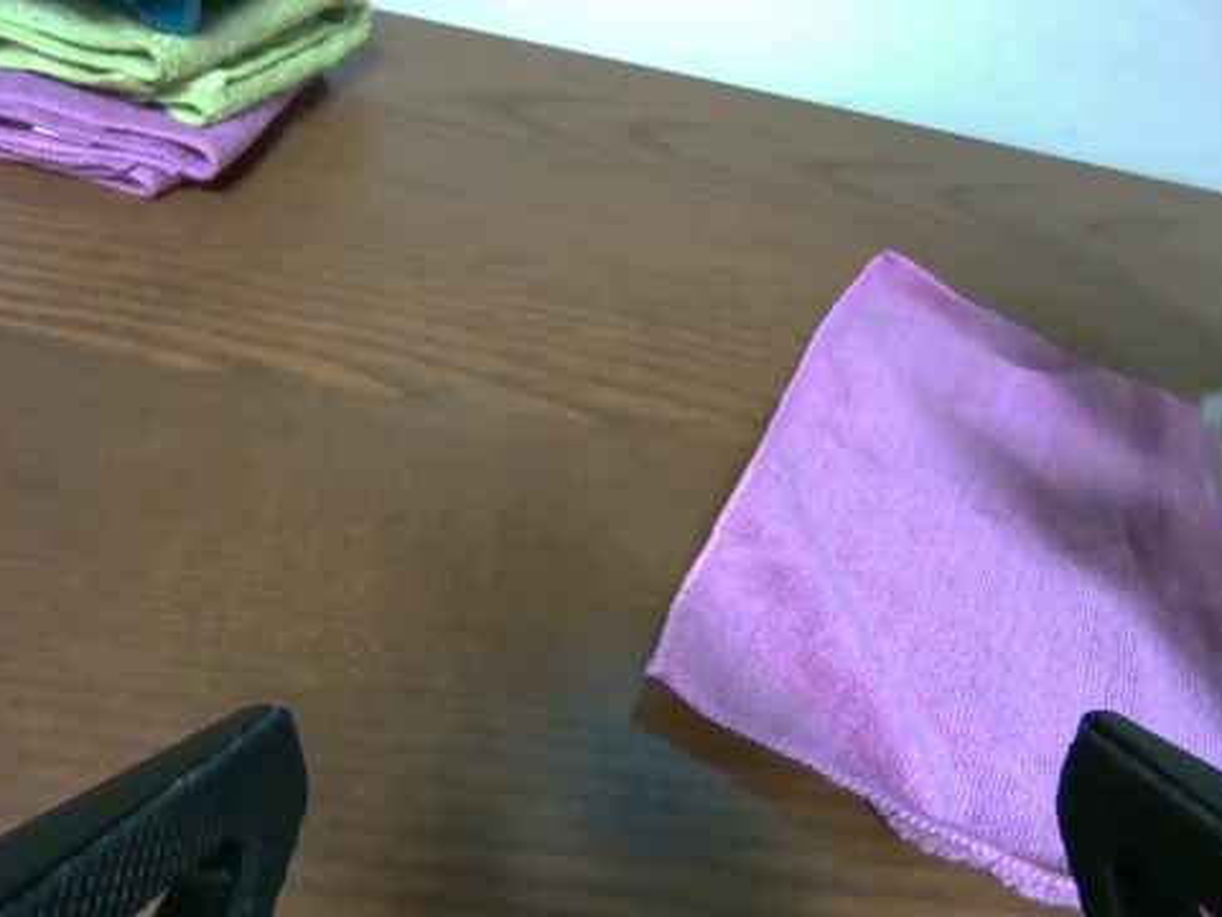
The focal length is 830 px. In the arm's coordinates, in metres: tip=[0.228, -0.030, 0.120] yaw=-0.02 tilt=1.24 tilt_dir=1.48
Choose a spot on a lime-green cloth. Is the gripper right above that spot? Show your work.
Lime-green cloth: at (266, 42)
Spot straight below the gripper: below the picture
Gap right in the picture ≈ -0.180 m
Gap up in the picture ≈ 0.367 m
Picture right, in the arm's axes = (cos(yaw), sin(yaw)) = (cos(-0.02), sin(-0.02)) = (1.000, -0.020)
Picture up, in the arm's axes = (-sin(yaw), cos(yaw)) = (0.020, 1.000)
Move = gap right * picture right + gap up * picture up = -0.180 * (1.000, -0.020) + 0.367 * (0.020, 1.000) = (-0.173, 0.371) m
Target = tip + move = (0.228, -0.030) + (-0.173, 0.371) = (0.055, 0.341) m
Length of the move = sqrt((-0.173)^2 + 0.371^2) = 0.409 m
Lined up (within 0.02 m)? 0.409 >= 0.02, so no
